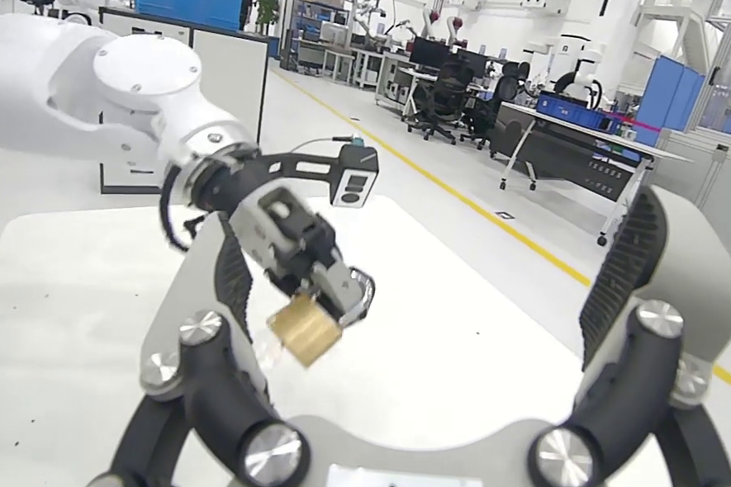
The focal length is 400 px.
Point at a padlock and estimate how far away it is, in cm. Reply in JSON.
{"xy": [302, 333], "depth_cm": 27.3}
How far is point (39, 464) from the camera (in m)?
0.26
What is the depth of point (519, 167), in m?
4.25
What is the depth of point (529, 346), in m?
0.48
